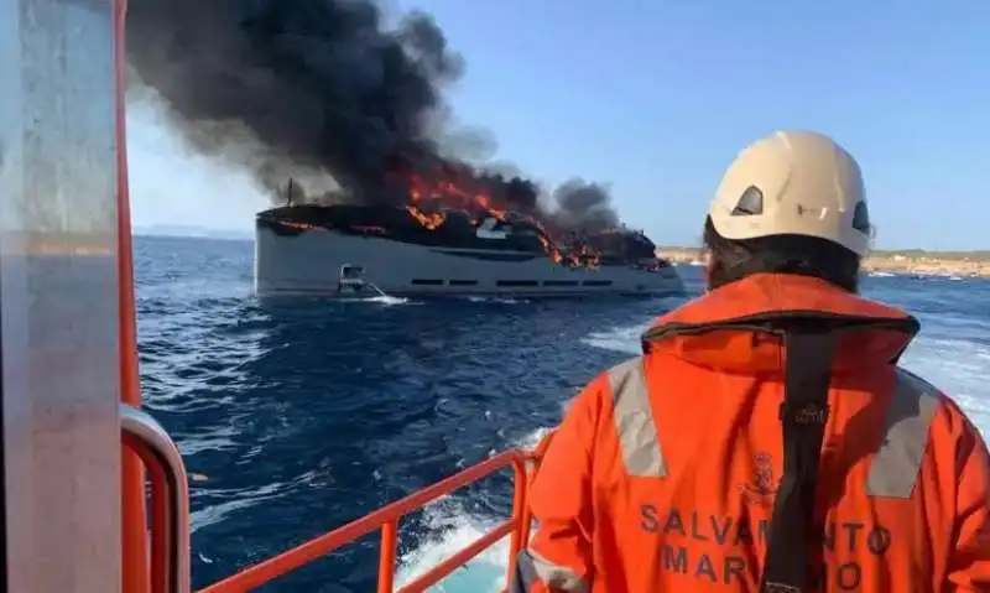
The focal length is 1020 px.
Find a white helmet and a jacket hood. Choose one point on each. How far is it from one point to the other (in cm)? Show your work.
White helmet: at (793, 192), depth ≈ 152.4 cm
Jacket hood: at (766, 323), depth ≈ 139.1 cm
Offset across the image ≈ 20.7 cm
Depth offset = 152.4 - 139.1 = 13.3 cm
Straight-line distance = √(offset across the image² + depth offset²) = √(20.7² + 13.3²) = 24.6 cm
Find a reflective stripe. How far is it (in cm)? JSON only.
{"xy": [903, 437], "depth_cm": 143.5}
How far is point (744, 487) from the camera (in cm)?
144.1
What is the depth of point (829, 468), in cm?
143.1
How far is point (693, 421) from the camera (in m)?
1.454
